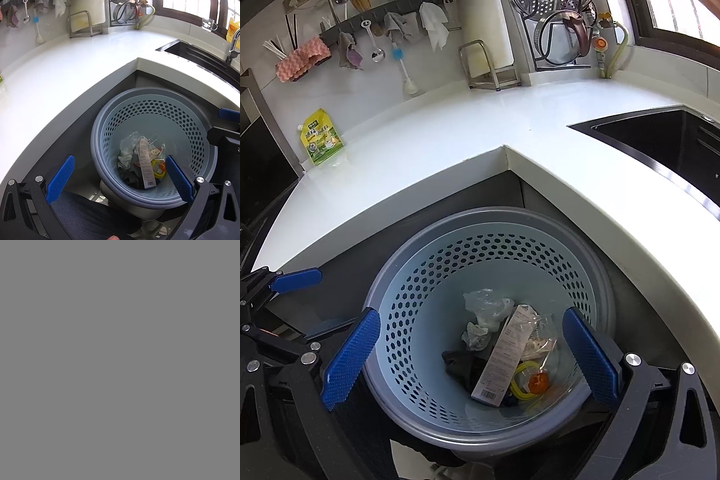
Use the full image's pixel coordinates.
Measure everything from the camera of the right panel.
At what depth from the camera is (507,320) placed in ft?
1.267

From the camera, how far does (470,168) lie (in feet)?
0.859

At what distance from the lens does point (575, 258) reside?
8.79 inches

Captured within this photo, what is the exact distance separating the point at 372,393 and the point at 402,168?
0.896ft

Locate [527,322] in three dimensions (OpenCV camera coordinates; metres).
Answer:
(0.087, 0.147, 0.382)

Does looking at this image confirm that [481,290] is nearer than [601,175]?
No

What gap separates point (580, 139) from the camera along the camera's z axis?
0.229 meters

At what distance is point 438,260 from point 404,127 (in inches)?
14.37

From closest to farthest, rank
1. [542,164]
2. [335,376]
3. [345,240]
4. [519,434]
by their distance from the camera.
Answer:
[335,376]
[519,434]
[542,164]
[345,240]

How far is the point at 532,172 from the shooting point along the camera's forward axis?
228 mm

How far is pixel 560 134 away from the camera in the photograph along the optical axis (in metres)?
0.248

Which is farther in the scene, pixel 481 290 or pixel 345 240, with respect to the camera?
pixel 481 290

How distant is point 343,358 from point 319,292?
293 mm

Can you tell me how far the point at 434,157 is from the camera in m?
0.281

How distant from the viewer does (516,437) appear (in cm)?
11.4

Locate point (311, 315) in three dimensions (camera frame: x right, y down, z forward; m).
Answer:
(-0.298, 0.130, 0.305)

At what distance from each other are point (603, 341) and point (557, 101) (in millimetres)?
431
